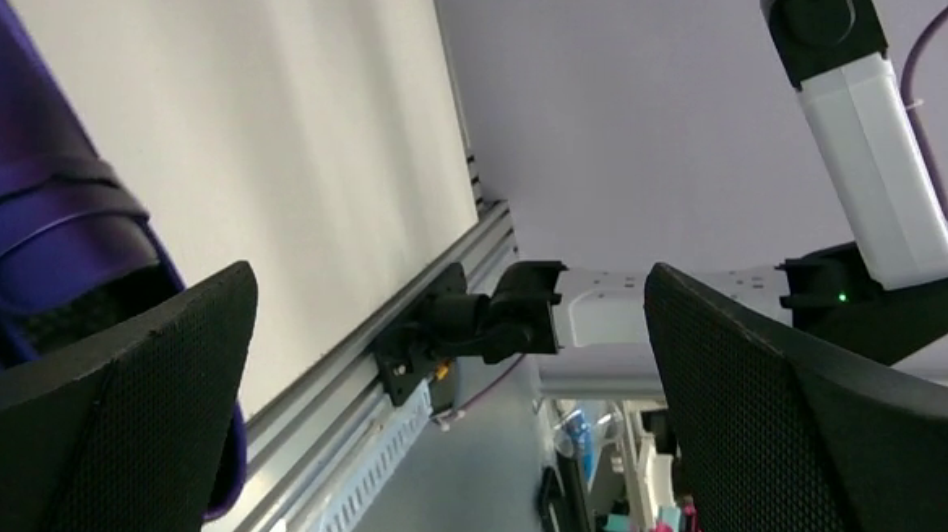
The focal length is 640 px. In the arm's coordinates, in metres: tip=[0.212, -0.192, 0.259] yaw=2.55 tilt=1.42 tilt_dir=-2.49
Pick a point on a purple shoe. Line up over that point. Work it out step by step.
Purple shoe: pixel (56, 257)
Spot straight below the gripper: (22, 315)
Gap right in the image ≈ 0.006 m
Gap up in the image ≈ 0.021 m
Image right, in the arm's axes = (cos(yaw), sin(yaw)) = (cos(2.55), sin(2.55)) = (-0.830, 0.558)
Image up, in the arm's axes = (-sin(yaw), cos(yaw)) = (-0.558, -0.830)
Move = gap right · image right + gap up · image up = 0.006 · (-0.830, 0.558) + 0.021 · (-0.558, -0.830) = (-0.017, -0.014) m
Target = tip + move = (0.212, -0.192) + (-0.017, -0.014) = (0.195, -0.206) m
Length of the move = √((-0.017)² + (-0.014)²) = 0.022 m
Lined up already (within 0.02 m)? 0.022 ≥ 0.02, so no
